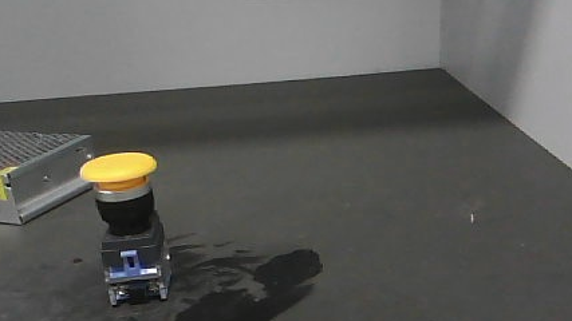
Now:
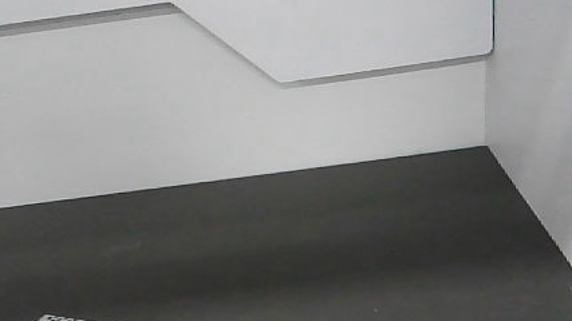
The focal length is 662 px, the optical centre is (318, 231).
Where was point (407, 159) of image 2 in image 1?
[365, 76]
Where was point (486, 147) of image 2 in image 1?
[441, 68]
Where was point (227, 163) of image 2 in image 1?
[189, 71]
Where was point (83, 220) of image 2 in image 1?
[41, 109]
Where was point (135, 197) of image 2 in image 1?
[96, 97]
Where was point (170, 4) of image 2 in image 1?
out of view
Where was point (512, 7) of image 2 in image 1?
out of view
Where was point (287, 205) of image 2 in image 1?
[245, 99]
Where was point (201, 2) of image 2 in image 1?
out of view
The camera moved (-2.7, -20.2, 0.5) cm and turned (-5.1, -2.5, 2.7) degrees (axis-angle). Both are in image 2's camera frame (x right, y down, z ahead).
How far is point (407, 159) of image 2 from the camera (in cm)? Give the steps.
Match in image 1: (365, 76)
Lens distortion: small
Without the rotation = (365, 76) rotated by (5.1, 2.5, -2.7) degrees = (387, 9)
Shift in y = 9 − 159 = -150 px
Pixels from centre = 9 − 231 = -222 px
Depth = (focal length × move down − pixels from centre × move ahead) ÷ shift = (662 × (-20.2) − (-222) × 0.5) ÷ (-150) = (-13372.4 − (-111)) ÷ (-150) = -13261.4 ÷ (-150) = 88.4 cm
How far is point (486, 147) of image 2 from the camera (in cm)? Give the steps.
Match in image 1: (441, 68)
Lens distortion: small
Without the rotation = (441, 68) rotated by (5.1, 2.5, -2.7) degrees = (465, -4)
Shift in y = -4 − 147 = -151 px
Pixels from centre = -4 − 231 = -235 px
Depth = (focal length × move down − pixels from centre × move ahead) ÷ shift = (662 × (-20.2) − (-235) × 0.5) ÷ (-151) = (-13372.4 − (-117.5)) ÷ (-151) = -13254.9 ÷ (-151) = 87.8 cm
